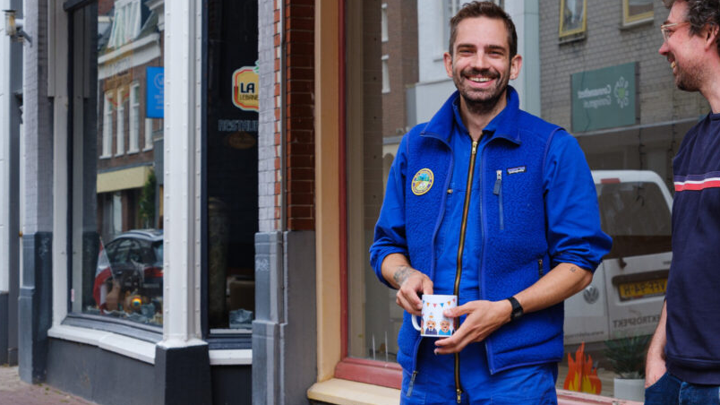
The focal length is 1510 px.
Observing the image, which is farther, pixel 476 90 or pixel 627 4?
pixel 627 4

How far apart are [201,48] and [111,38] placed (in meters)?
2.10

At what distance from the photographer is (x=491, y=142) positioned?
4.18 m

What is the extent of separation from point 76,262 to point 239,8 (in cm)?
357

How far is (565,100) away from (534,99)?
24 cm

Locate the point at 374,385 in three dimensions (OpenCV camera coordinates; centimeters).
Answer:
(8, 94, 783)

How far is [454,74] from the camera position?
4238mm

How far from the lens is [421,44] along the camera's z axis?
7789 mm

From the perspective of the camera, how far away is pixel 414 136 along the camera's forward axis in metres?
4.35

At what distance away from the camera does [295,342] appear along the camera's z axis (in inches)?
328

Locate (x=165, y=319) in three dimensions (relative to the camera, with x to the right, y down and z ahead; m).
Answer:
(-1.36, 0.82, 10.93)

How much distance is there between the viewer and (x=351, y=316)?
8.22 metres

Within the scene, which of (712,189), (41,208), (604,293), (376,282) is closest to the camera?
(712,189)

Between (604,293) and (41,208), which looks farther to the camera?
(41,208)

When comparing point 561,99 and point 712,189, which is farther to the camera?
point 561,99

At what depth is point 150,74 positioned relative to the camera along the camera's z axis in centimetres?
1190

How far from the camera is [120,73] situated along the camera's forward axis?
41.3 ft

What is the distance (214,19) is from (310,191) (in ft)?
9.96

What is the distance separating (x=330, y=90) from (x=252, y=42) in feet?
9.85

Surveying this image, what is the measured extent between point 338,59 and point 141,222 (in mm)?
4331

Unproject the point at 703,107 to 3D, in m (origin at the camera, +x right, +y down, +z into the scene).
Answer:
(1.32, -0.36, 5.75)

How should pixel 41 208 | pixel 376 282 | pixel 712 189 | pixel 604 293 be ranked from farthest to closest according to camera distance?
1. pixel 41 208
2. pixel 376 282
3. pixel 604 293
4. pixel 712 189

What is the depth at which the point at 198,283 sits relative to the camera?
35.3 feet
